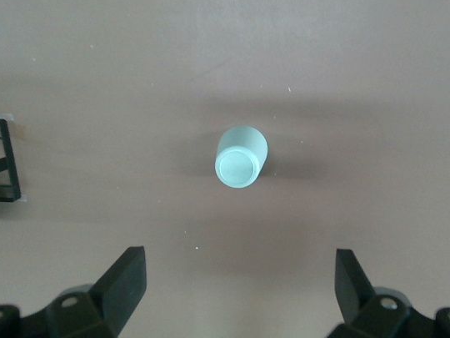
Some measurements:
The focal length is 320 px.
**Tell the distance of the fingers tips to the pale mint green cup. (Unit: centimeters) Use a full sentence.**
The pale mint green cup sits 24.3 centimeters from the gripper's fingertips.

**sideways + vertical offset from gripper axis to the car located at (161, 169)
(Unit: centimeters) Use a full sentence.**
I don't see the car anywhere in the frame.

